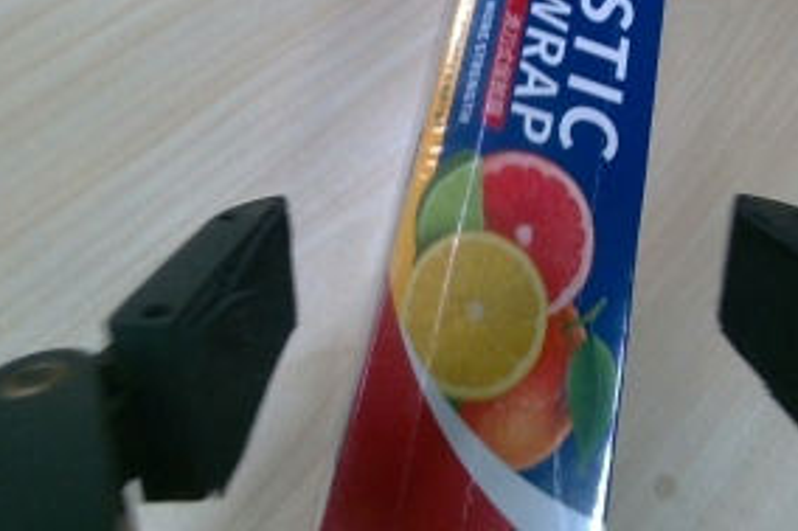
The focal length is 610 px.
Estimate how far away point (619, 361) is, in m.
0.121
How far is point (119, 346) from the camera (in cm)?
6.4
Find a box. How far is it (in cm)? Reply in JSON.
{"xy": [481, 431], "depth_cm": 11.2}
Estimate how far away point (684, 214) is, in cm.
19.2
